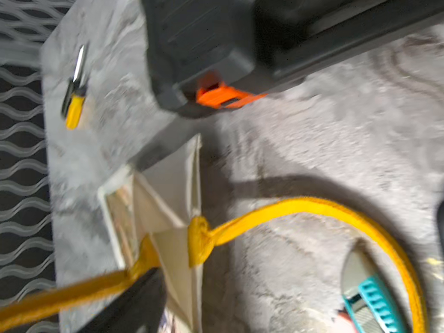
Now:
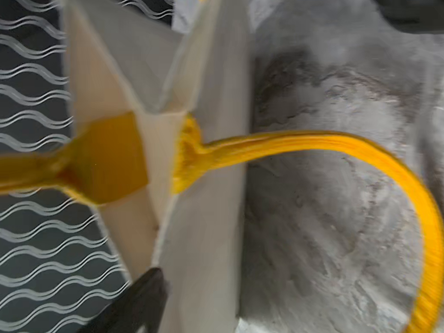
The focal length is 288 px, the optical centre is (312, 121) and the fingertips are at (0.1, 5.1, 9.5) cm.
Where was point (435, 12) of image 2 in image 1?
[192, 106]
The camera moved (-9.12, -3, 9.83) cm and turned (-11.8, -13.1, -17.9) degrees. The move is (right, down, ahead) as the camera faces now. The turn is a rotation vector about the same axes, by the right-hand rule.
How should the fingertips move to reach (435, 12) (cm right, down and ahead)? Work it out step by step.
Match in image 1: (192, 106)
Lens distortion: small
Corrected for the turn = (192, 106) rotated by (11.8, 13.1, 17.9) degrees = (279, 23)
Shift in x = 279 - 435 = -156 px
Pixels from centre = 279 - 312 = -33 px
Depth = (focal length * move right - pixels from centre * move ahead) / shift = (288 * (-9.12) - (-33) * 9.83) / (-156) = (-2626.56 - (-324.39)) / (-156) = -2302.17 / (-156) = 14.8 cm
Right of the camera ~ 6.3 cm
Down from the camera ~ -5.2 cm
From the fingertips = (right, down, depth) - fingertips = (6.3, -5.2, 14.8) - (0.1, 5.1, 9.5) = (6.2, -10.3, 5.3) cm
Between the fingers? no
